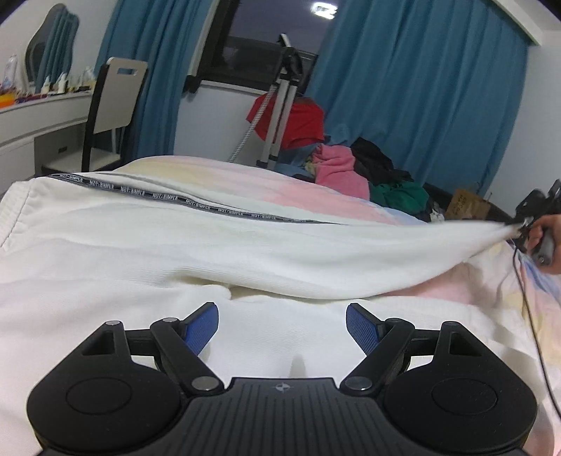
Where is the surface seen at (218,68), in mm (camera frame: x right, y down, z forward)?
(-440, -1239, 1523)

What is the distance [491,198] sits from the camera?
5.377 feet

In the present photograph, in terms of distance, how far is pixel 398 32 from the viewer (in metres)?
1.160

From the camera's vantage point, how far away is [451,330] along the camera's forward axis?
0.248 ft

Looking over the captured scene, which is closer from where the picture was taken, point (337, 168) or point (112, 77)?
point (112, 77)

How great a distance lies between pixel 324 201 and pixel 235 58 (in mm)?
1586

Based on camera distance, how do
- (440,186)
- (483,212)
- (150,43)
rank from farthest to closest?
(440,186) > (483,212) > (150,43)

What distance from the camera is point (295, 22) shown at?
52.63 inches

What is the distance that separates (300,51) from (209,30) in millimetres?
675

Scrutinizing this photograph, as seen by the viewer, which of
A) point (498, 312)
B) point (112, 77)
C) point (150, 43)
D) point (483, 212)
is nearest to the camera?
point (498, 312)

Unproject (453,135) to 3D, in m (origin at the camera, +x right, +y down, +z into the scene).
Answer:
(1.263, -0.788, 1.499)

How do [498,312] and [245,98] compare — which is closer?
[498,312]

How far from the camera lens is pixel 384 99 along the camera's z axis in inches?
57.25

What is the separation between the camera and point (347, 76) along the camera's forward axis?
53.32 inches

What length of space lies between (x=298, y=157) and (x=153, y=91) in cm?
107.7

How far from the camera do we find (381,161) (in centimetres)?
140.8

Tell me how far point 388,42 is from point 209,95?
4.085 feet

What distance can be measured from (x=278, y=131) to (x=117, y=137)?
1.137 meters

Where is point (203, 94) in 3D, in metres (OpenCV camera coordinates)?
(-0.521, -1.000, 1.510)

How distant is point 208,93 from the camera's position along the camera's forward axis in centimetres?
150.7

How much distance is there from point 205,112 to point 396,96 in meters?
1.294

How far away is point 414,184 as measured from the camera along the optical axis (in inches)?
52.59

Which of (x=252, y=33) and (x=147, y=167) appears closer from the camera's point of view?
(x=147, y=167)
